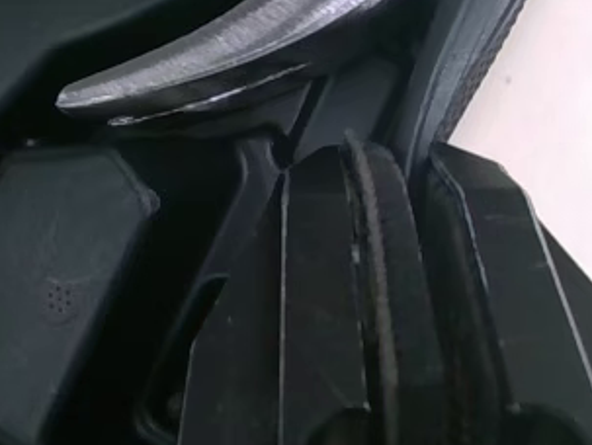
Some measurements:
Which object, the spot at pixel (182, 129) or the spot at pixel (378, 209), has more distance to the camera? -> Out of the spot at pixel (182, 129) and the spot at pixel (378, 209), the one further from the camera is the spot at pixel (182, 129).
Tell me if the spot at pixel (198, 223) is farther away than the spot at pixel (505, 229). Return a boolean. -> true
Depth to the spot at pixel (342, 358), please. Roughly is fine. -> The distance between the lens and the spot at pixel (342, 358) is 6 cm.
How far off is the spot at pixel (57, 139) from whoever took this picture? Roughly is fine. -> Judging by eye, the spot at pixel (57, 139) is 11 cm from the camera.
need distance the spot at pixel (182, 129) to the spot at pixel (378, 209)
Roughly is fine. -> In the real scene, the spot at pixel (182, 129) and the spot at pixel (378, 209) are separated by 4 cm, point to point.
Distance of the spot at pixel (147, 153) from the lens? Roughly is fine. -> The spot at pixel (147, 153) has a depth from the camera of 10 cm.
Could you tell me how far apart the spot at pixel (505, 229) and the spot at pixel (342, 358) really are? Roughly is fine. -> The distance of the spot at pixel (505, 229) from the spot at pixel (342, 358) is about 2 cm.
